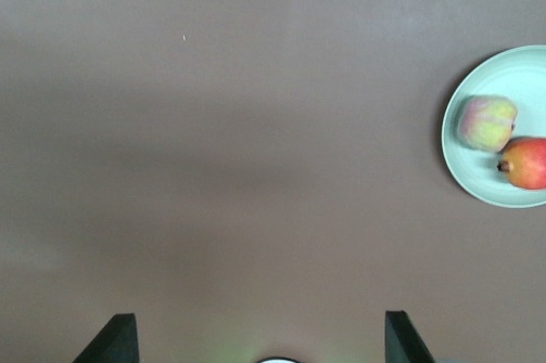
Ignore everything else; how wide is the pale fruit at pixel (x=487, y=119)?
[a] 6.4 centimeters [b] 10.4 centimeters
a
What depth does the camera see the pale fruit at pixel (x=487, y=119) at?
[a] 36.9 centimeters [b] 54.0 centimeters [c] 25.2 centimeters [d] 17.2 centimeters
b
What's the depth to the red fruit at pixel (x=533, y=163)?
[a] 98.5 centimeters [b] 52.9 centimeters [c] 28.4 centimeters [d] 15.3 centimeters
b
